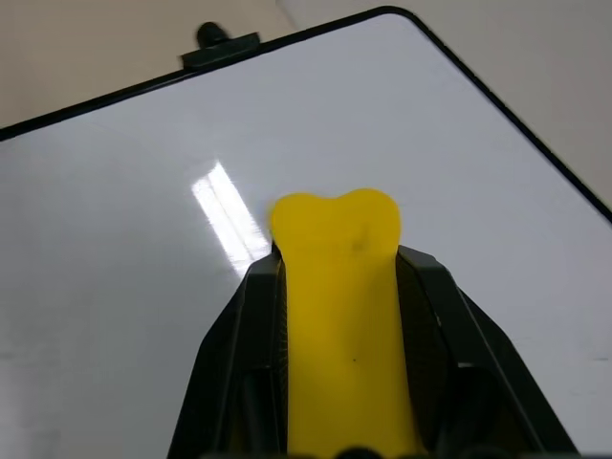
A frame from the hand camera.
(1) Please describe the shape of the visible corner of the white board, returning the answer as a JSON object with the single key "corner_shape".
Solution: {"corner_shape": "rounded"}
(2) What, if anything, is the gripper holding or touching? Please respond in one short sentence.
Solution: The gripper is holding a yellow object between its black fingers.
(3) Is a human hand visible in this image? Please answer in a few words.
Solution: No, none is visible.
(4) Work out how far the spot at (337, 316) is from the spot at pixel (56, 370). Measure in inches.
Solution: 2.8 inches
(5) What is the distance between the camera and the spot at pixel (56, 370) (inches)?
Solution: 3.7 inches
